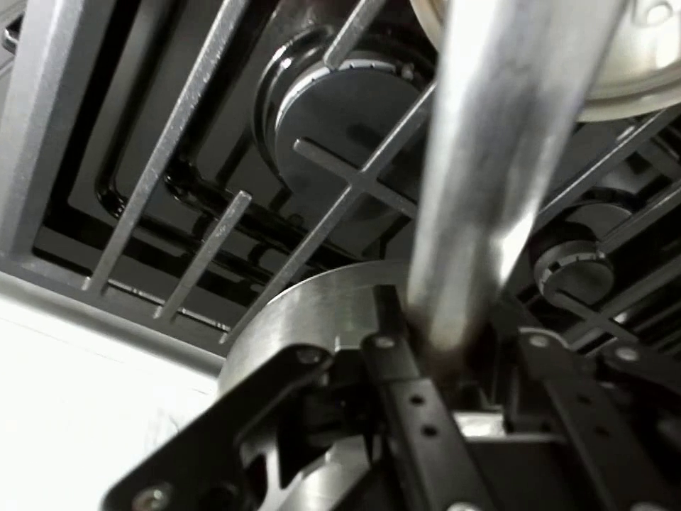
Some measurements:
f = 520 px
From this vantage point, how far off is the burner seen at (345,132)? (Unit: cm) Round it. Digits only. 30
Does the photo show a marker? nope
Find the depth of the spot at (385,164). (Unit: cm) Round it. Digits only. 29
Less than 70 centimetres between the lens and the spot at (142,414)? yep
